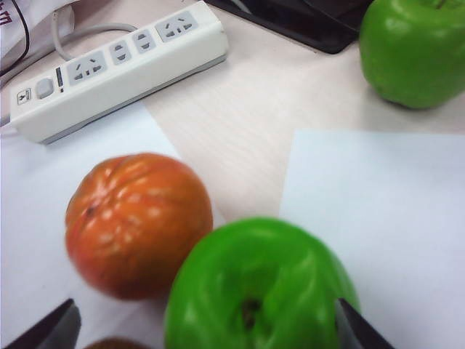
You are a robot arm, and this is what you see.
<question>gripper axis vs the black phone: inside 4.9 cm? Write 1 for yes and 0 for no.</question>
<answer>0</answer>
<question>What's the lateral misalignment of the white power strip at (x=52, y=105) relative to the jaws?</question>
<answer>It's 14.9 cm left.</answer>
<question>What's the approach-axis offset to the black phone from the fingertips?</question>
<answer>Roughly 26.2 cm ahead of the tips.</answer>
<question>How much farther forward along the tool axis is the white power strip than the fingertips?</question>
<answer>20.1 cm.</answer>
